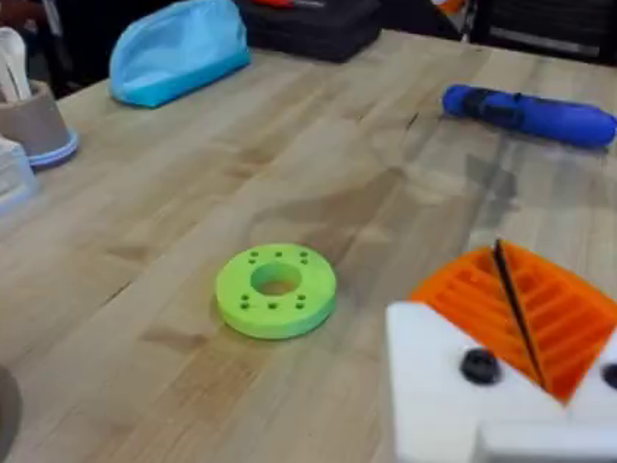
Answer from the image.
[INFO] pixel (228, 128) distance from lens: 64.4 cm
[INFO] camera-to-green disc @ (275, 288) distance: 41.5 cm
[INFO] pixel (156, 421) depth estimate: 33.0 cm
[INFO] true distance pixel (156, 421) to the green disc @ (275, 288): 12.8 cm
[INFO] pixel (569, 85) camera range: 75.2 cm
